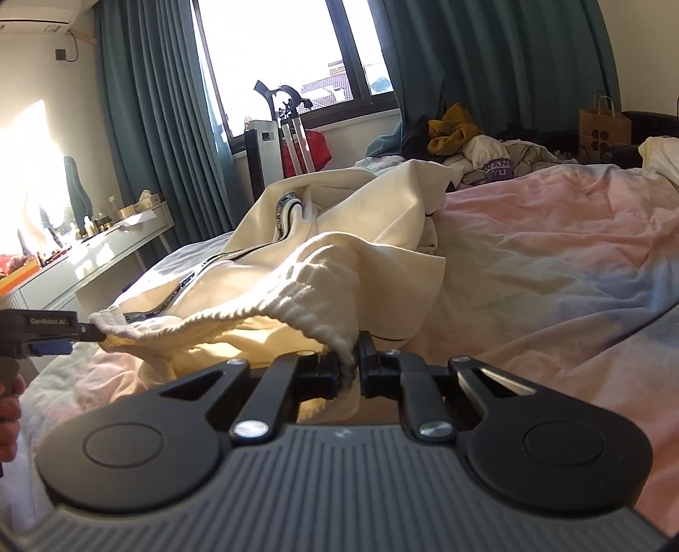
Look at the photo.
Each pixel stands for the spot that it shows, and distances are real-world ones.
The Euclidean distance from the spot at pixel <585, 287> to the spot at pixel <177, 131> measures 193 centimeters.
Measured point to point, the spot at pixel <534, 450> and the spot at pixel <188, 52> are 201 centimeters apart.
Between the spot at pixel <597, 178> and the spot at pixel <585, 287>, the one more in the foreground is the spot at pixel <585, 287>.
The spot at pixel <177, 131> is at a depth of 153 centimeters.
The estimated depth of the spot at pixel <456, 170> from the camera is 102 centimeters.
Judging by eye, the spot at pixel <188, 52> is 133 centimeters from the camera.
